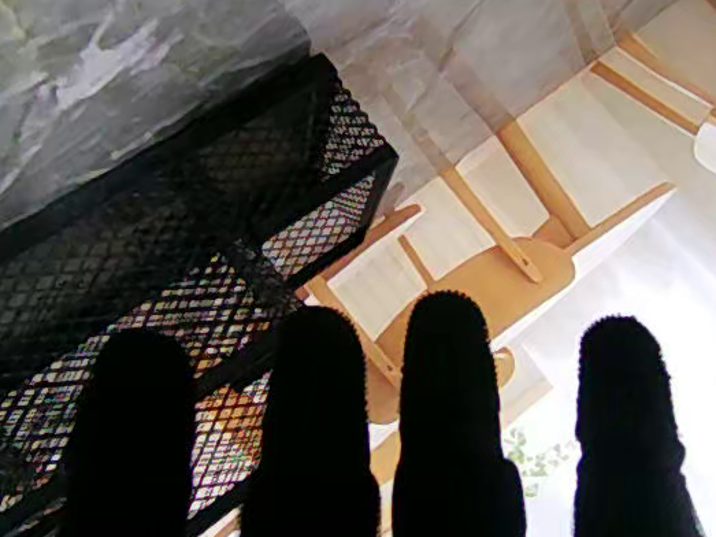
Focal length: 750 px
Is the distance from the camera to the point at (384, 350) greater than the distance to the point at (620, 2)? Reply YES or NO. -> YES.
Along the camera's depth axis, how much farther is the point at (479, 236) than the point at (378, 115)? -> 19 centimetres.
Depth of the point at (214, 367) from the viewer? -> 25 centimetres.
what is distance of the point at (407, 97) to the camera -> 34 centimetres.
Calculate the distance from the point at (479, 236) to the point at (620, 2). -> 18 centimetres.
Give me the range from the camera to the point at (297, 59). -> 24 centimetres.
What's the straight distance from the point at (378, 115) over to the point at (297, 59)? -> 10 centimetres.
Q: distance between the point at (407, 97) and the point at (384, 350)? -> 22 centimetres.
